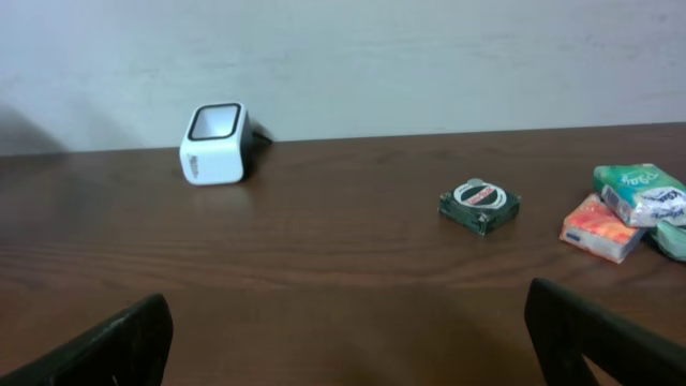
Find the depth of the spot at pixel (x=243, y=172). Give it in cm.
Looks like 50.6 cm.
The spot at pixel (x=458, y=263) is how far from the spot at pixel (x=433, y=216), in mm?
Looks like 80 mm.
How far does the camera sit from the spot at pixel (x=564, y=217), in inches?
About 15.1 in from the camera.
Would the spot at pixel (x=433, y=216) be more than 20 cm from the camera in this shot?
yes
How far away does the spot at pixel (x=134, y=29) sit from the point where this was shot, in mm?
The depth is 557 mm.
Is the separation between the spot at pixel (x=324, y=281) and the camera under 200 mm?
no
